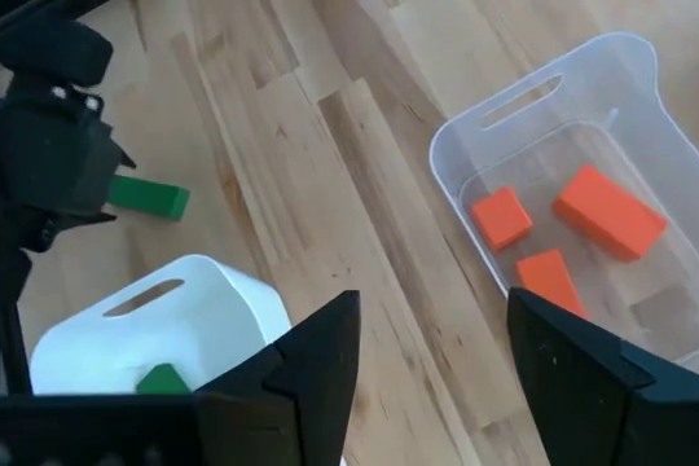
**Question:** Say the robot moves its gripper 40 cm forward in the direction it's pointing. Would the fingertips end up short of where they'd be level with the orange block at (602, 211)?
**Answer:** no

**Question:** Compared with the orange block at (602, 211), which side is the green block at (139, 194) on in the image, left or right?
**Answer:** left

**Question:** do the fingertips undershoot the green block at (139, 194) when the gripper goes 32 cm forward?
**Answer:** no

